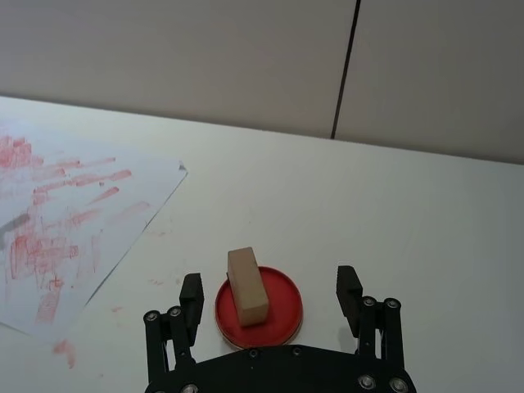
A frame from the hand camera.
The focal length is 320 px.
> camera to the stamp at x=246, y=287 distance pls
about 21.1 centimeters
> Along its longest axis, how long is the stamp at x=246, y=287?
about 5.2 centimeters
